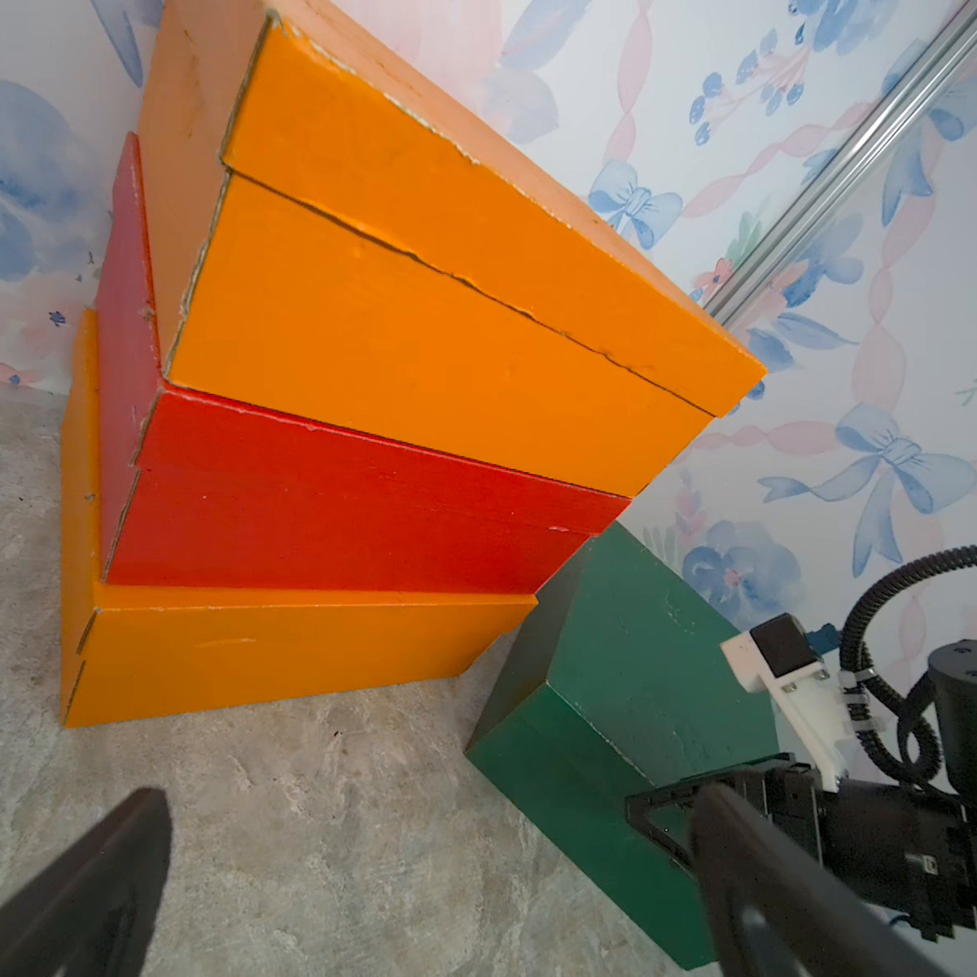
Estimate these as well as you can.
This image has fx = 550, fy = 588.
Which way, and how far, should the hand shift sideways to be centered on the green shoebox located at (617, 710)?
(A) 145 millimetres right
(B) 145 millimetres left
(A) 145 millimetres right

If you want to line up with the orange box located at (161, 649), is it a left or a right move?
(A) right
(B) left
(B) left

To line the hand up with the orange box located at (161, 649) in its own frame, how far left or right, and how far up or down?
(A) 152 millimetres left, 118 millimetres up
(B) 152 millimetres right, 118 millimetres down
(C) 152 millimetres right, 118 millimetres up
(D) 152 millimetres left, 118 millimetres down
(D) 152 millimetres left, 118 millimetres down

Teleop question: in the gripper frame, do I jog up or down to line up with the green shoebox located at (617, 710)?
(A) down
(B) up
(A) down

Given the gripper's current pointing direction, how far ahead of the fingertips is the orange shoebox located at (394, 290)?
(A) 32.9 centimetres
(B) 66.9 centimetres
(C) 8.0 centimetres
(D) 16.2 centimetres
(D) 16.2 centimetres

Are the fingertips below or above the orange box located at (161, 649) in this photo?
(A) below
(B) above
(A) below

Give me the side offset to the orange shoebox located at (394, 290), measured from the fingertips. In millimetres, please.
16 millimetres left

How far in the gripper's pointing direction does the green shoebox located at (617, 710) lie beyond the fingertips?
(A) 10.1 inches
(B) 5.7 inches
(A) 10.1 inches

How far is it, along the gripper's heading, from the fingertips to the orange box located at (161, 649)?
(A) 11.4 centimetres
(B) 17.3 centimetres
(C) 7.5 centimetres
(B) 17.3 centimetres

